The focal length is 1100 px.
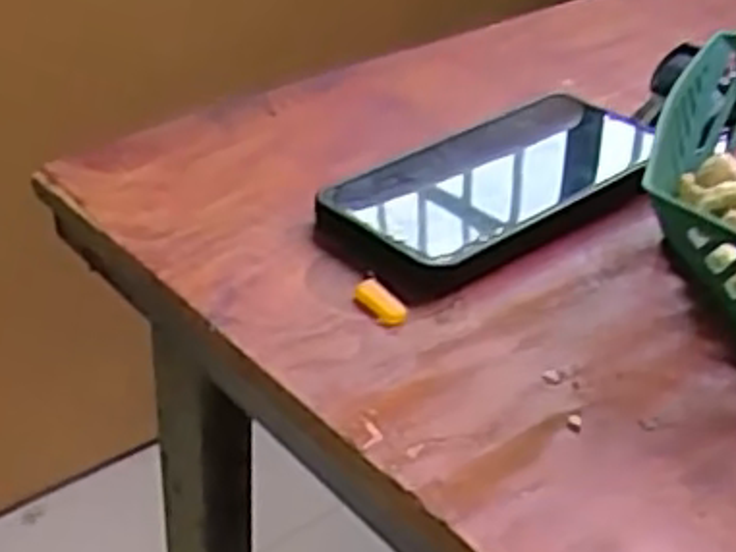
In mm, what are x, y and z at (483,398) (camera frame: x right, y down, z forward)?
(39, 41, 368)

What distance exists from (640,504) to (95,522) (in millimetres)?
758

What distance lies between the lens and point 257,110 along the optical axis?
52.4cm

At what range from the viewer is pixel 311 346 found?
0.39 meters

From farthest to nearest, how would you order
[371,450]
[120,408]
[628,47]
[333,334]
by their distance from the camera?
[120,408]
[628,47]
[333,334]
[371,450]

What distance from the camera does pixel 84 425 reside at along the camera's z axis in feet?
3.12

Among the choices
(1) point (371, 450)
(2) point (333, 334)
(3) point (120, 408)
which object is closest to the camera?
(1) point (371, 450)

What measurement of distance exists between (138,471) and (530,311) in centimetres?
65.3

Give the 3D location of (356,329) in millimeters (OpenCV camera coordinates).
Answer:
(-4, 19, 396)

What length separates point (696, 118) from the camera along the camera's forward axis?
18.00 inches

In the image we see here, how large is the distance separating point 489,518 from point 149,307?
0.18 m

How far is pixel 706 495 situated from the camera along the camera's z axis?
0.33 m

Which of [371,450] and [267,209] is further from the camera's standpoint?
[267,209]

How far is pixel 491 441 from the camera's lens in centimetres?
35.2

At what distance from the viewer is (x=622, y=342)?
39.4 cm

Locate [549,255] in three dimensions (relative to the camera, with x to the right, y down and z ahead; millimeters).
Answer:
(72, -8, 433)

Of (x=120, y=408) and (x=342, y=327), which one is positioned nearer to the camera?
(x=342, y=327)

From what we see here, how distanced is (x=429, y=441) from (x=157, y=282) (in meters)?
0.13

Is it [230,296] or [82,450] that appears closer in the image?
[230,296]

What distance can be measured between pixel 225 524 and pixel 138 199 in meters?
0.20

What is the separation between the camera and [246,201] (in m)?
0.47

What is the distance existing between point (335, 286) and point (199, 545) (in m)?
0.23

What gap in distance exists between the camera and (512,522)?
323mm
